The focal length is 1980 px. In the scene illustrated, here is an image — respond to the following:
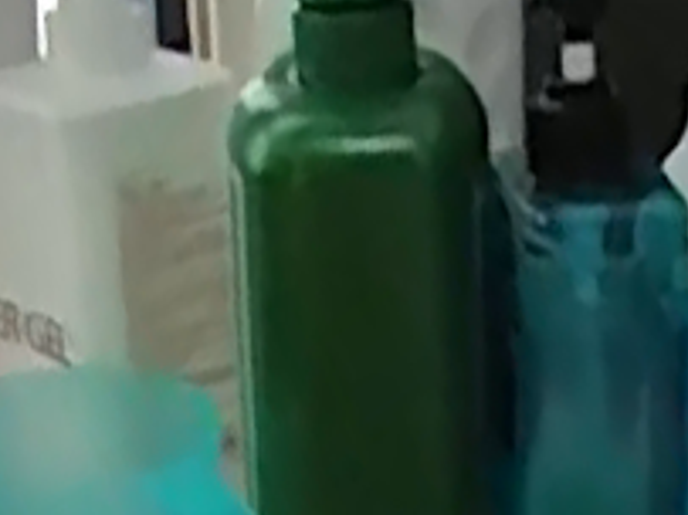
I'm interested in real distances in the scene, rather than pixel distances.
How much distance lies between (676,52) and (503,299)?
0.328 feet

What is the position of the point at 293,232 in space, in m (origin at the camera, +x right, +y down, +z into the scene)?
(-0.014, -0.007, 0.545)

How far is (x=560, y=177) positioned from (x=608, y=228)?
0.03 metres

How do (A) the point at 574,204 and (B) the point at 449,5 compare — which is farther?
(B) the point at 449,5

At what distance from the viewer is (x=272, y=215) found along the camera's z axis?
54.7cm

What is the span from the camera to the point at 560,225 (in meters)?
0.56

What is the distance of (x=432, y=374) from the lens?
0.55 metres

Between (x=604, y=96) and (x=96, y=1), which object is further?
(x=96, y=1)

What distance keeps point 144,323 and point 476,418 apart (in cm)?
14.9

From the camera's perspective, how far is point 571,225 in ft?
1.85

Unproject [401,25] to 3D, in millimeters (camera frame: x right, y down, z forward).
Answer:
(16, -64, 546)

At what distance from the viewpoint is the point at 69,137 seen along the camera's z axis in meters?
0.69

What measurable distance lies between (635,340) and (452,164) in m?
0.09

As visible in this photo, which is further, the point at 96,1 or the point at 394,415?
the point at 96,1

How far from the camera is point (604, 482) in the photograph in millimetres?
586

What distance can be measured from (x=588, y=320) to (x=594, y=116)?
6.0cm

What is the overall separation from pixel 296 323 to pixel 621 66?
12.2 cm

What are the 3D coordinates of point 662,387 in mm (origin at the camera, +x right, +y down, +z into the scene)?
(95, 39, 593)

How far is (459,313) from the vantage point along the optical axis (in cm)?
54.8

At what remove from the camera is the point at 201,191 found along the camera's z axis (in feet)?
2.10

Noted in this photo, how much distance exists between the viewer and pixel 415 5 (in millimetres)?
553
